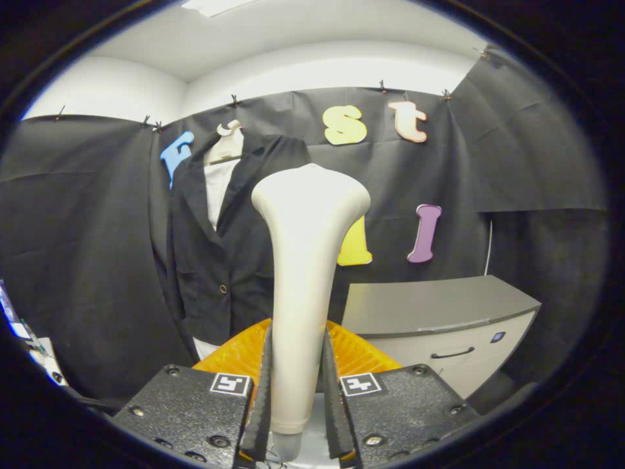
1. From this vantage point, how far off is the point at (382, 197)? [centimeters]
The range from the camera to the point at (382, 197) is 83.6 centimeters.
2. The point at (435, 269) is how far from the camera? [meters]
The camera is separated from the point at (435, 269) by 0.826 meters.
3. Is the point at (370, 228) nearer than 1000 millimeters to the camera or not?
Yes.
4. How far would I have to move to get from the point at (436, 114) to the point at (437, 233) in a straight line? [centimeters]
From the point at (436, 114) to the point at (437, 233) it is 69.2 centimeters.
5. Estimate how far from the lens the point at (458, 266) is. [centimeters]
The distance between the lens and the point at (458, 266) is 79.1 centimeters.
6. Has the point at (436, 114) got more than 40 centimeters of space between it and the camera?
Yes.
